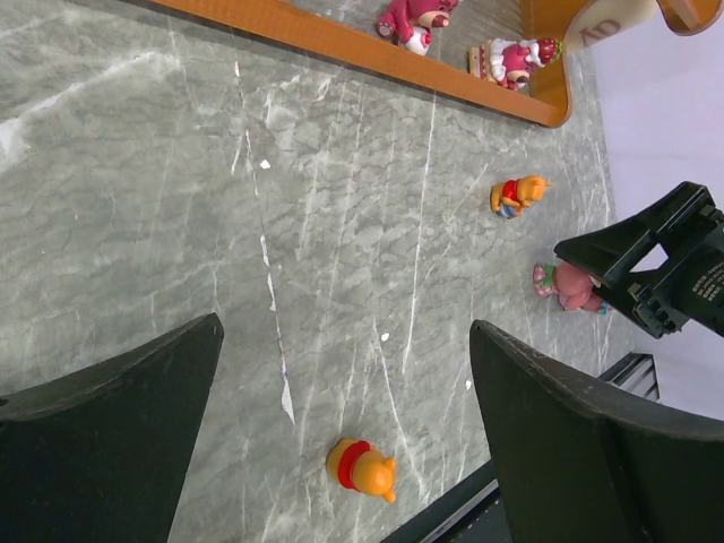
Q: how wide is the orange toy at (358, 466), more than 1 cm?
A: yes
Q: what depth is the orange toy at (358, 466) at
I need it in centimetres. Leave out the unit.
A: 25.1
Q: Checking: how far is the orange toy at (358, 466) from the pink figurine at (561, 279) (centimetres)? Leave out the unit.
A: 30.3
